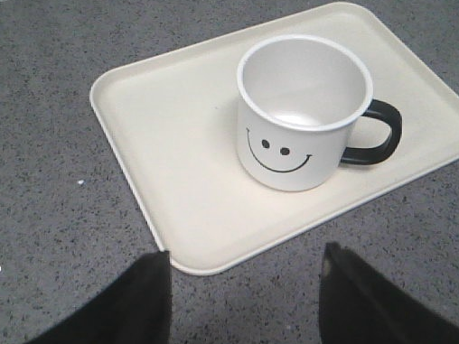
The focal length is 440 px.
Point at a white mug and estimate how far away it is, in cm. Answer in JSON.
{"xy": [304, 87], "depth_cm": 35.8}
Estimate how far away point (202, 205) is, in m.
0.346
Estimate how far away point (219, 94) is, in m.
0.412
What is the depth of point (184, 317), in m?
0.299
